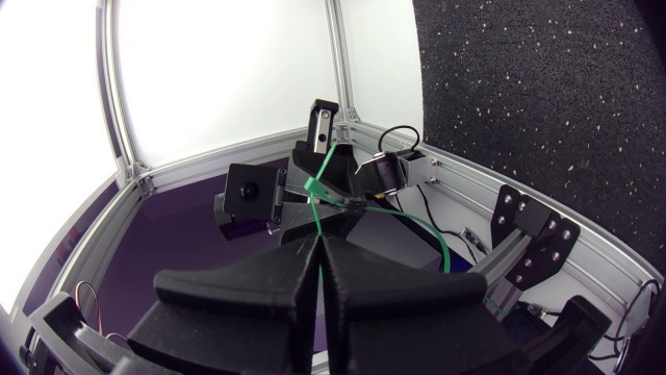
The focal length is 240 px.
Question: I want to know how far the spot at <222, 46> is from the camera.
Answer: It's 0.598 metres away.

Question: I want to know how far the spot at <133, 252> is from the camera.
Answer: It's 1.785 metres away.

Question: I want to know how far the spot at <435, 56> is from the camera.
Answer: It's 0.375 metres away.

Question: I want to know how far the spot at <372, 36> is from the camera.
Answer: It's 0.550 metres away.

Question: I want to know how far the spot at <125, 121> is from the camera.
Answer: It's 0.532 metres away.

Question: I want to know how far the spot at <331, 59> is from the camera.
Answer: It's 0.735 metres away.

